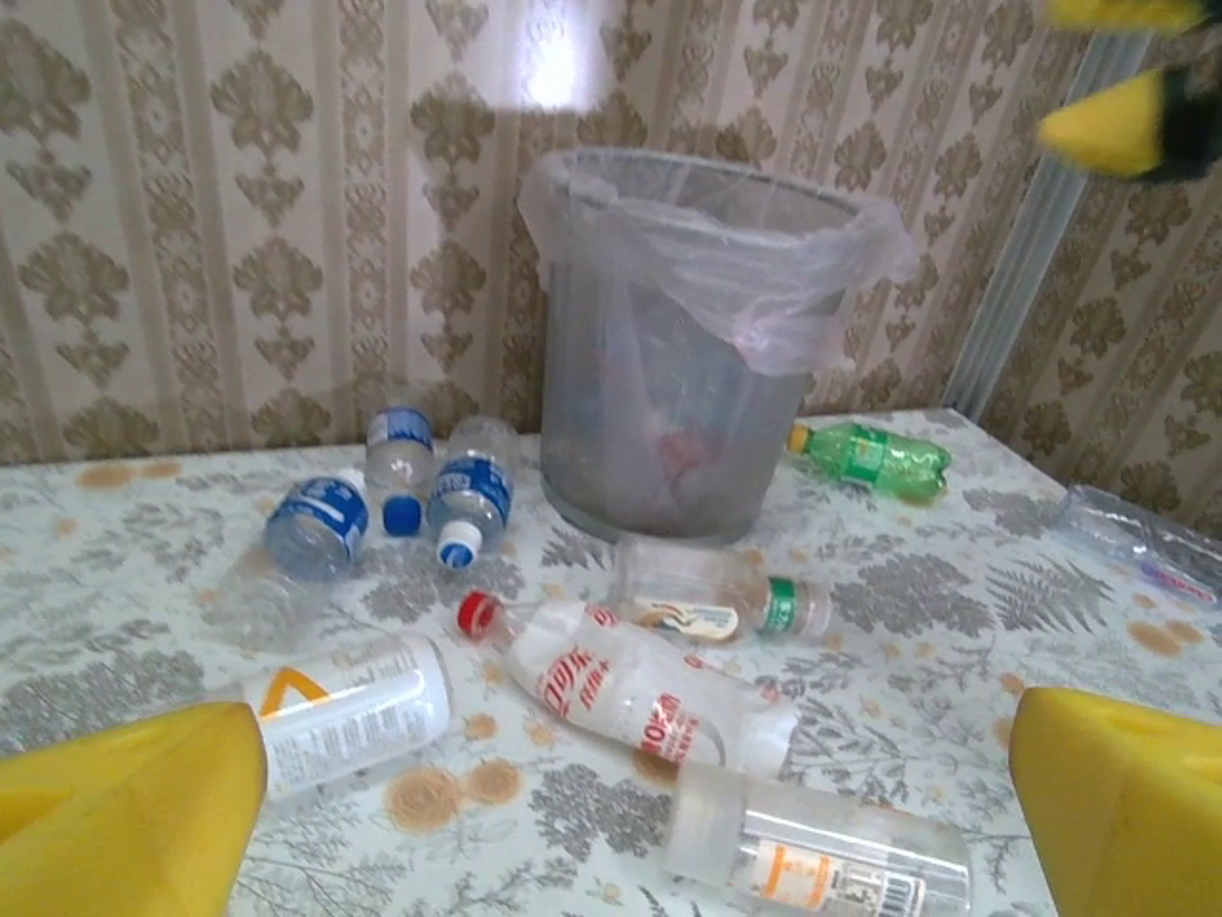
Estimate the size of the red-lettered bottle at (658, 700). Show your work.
True size ~ 23.1 cm
Endpoints: (465, 602), (781, 764)
Apparent size = sqrt((781 - 465)**2 + (764 - 602)**2) = 355 px
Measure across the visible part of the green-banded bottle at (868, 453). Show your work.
True size ~ 5.8 cm
Endpoints: (861, 484), (875, 429)
Apparent size = sqrt((875 - 861)**2 + (484 - 429)**2) = 57 px
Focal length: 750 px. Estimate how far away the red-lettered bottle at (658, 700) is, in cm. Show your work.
Distance = focal length * true size / apparent size = 750 * 23.1 / 355 = 48.8 cm
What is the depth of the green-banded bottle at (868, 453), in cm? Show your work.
Distance = focal length * true size / apparent size = 750 * 5.8 / 57 = 76.3 cm
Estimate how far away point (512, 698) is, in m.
0.48
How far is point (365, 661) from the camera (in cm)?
40.7
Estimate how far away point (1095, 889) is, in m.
0.08
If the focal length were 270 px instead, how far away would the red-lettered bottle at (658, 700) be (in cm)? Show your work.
Distance = focal length * true size / apparent size = 270 * 23.1 / 355 = 17.6 cm
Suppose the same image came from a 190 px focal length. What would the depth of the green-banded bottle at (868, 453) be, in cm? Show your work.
Distance = focal length * true size / apparent size = 190 * 5.8 / 57 = 19.3 cm
